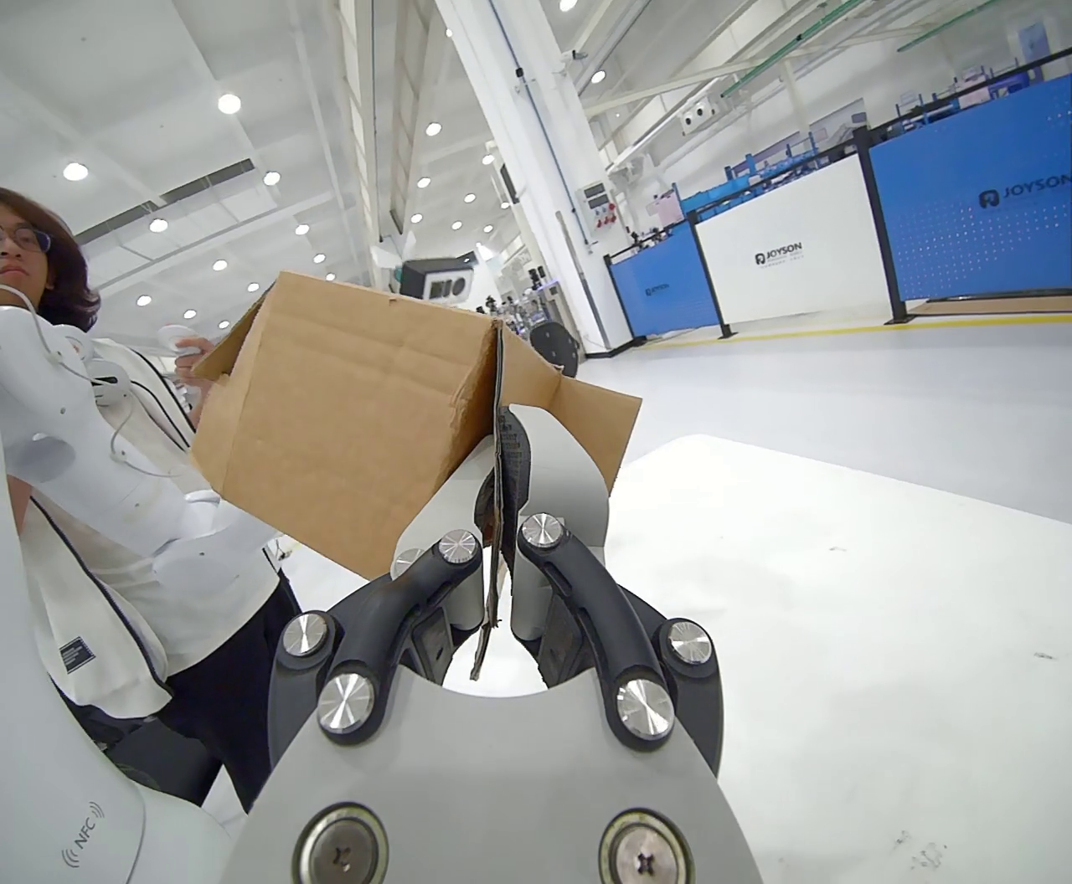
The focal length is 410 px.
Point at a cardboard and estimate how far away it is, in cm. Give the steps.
Location: (347, 400)
Edge pixels: (330, 559), (468, 311)
Apparent size = √((468 − 330)² + (559 − 311)²) = 284 px
Real size ≈ 9.2 cm
Distance from the camera = focal length × real size ÷ apparent size = 410 × 9.2 ÷ 284 = 13.3 cm
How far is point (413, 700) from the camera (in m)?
0.061
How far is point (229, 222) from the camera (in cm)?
468.8
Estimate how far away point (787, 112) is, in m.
3.623
